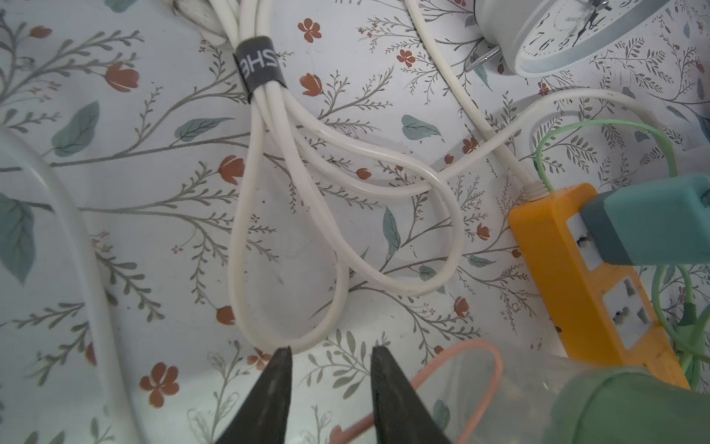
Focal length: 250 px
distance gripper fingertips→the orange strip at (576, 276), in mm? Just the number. 159
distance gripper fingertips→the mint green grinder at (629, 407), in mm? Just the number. 131
